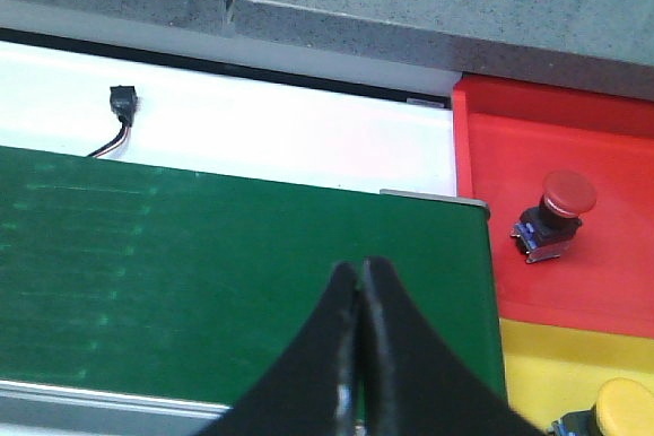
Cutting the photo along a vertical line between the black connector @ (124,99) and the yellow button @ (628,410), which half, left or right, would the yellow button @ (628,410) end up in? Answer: Right.
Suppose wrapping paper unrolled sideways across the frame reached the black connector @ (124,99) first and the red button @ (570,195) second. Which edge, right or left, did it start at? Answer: Left.
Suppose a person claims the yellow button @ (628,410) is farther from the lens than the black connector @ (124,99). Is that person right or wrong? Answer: Wrong.
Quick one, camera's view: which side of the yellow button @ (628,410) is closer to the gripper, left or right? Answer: Left.
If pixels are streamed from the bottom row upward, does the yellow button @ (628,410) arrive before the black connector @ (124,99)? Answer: Yes.
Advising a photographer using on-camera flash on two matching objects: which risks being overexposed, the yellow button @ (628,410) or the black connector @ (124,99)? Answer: The yellow button.
